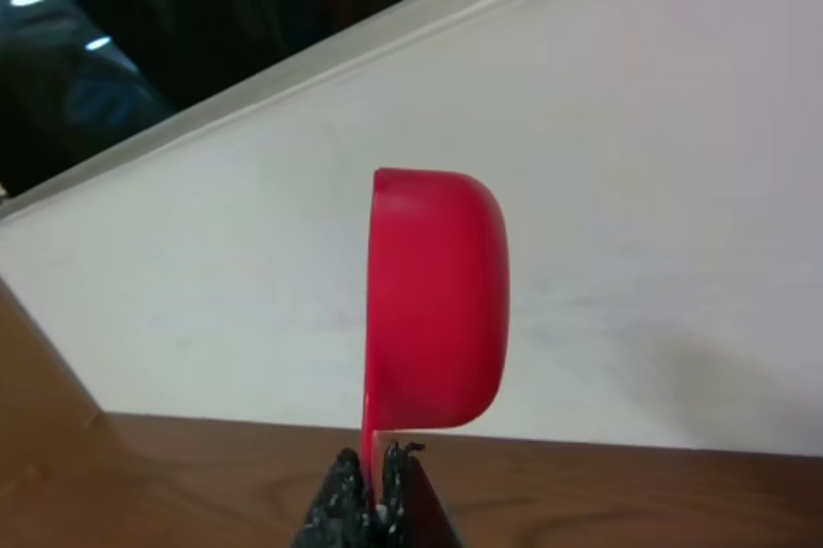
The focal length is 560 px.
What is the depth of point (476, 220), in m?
0.099
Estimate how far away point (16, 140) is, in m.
0.811
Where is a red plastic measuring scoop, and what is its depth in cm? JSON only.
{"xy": [438, 261], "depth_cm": 9.4}
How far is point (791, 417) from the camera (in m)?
0.384
